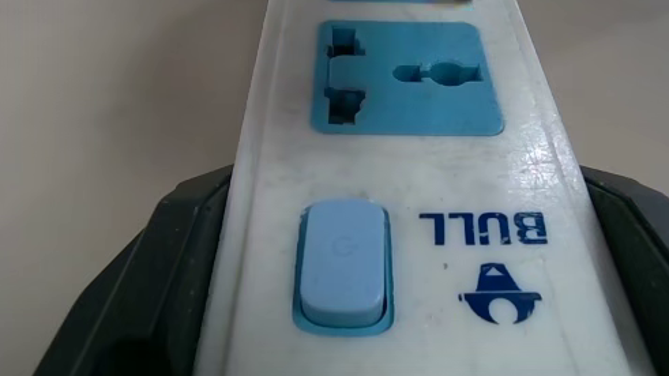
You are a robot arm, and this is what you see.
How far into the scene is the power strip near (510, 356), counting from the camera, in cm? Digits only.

6.4

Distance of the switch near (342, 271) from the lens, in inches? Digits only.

2.7

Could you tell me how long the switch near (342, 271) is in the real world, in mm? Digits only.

18

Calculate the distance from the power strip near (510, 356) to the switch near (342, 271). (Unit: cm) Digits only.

2.3

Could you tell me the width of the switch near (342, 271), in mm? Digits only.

11

